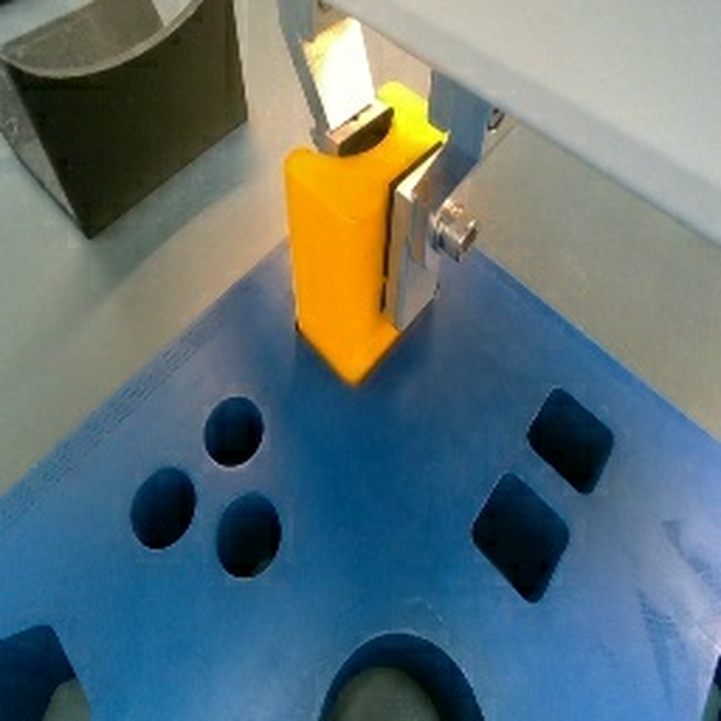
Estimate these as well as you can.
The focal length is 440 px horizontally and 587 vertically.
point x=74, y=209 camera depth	23.2 centimetres
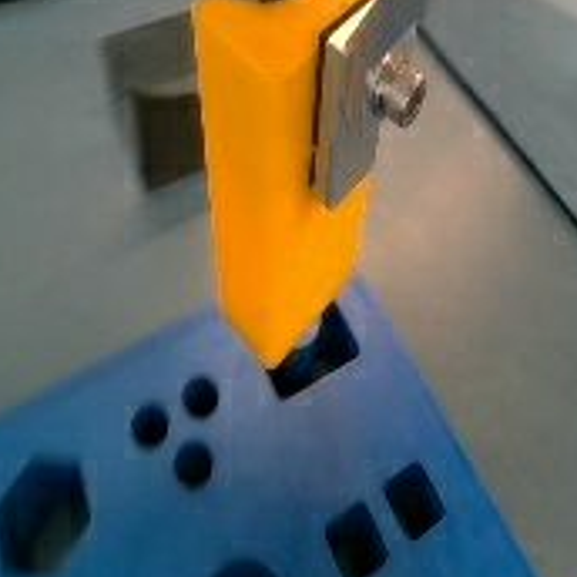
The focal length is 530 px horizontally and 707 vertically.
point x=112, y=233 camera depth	36.9 centimetres
